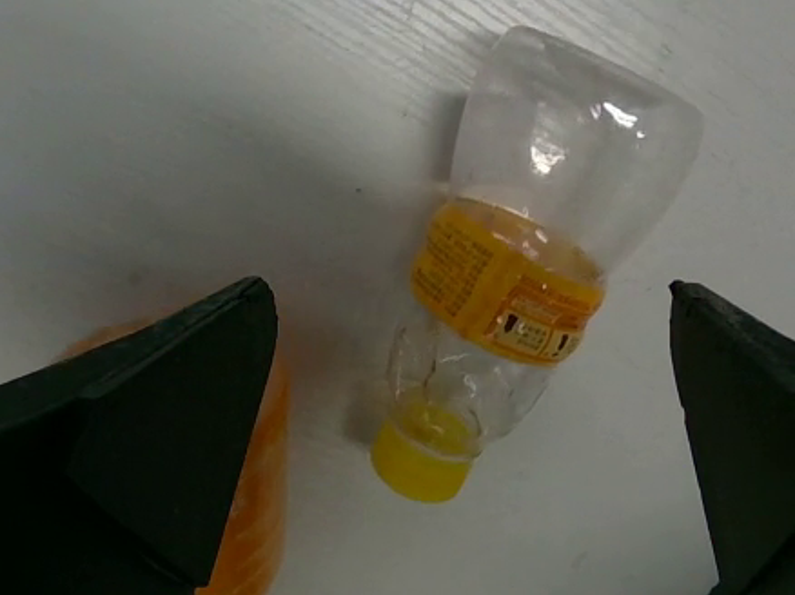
Say whether the arm needs to shift left or right to align with the orange label. Reply in plain English.
My answer: right.
Which way should I jog the tool to line it up with the orange-filled bottle located at (247, 563), left or right? Reply in plain English.
Easy: left.
